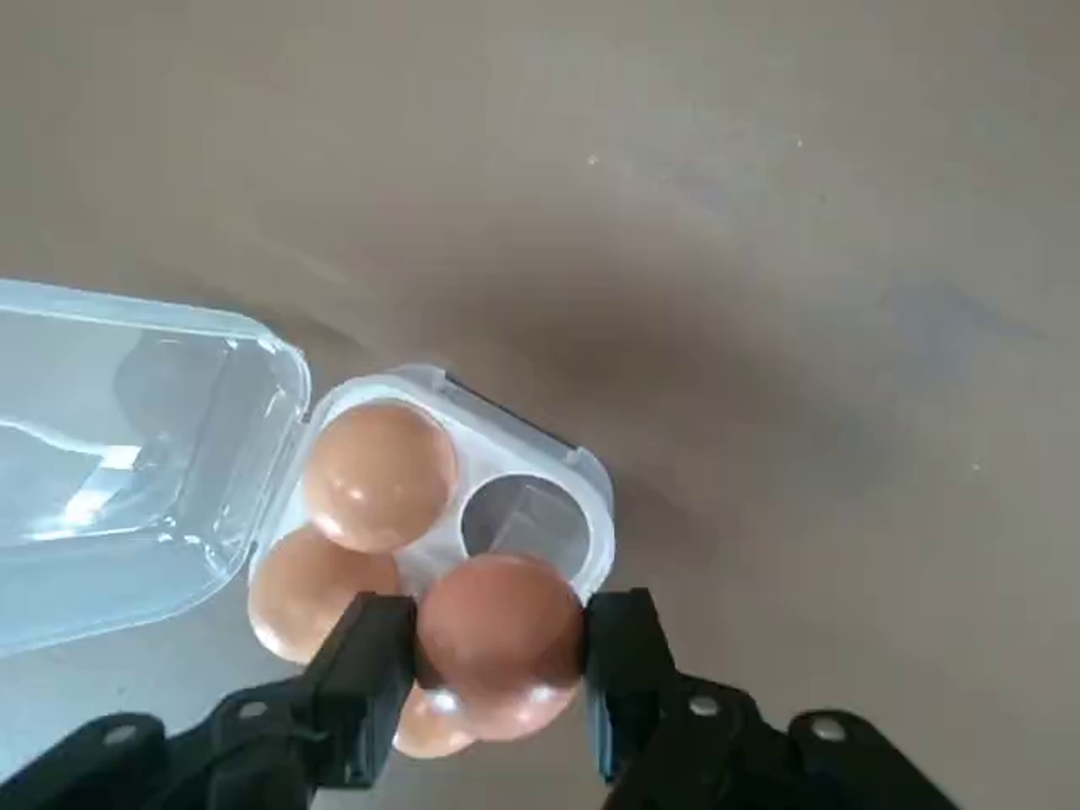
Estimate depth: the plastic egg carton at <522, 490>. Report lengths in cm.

23.0 cm

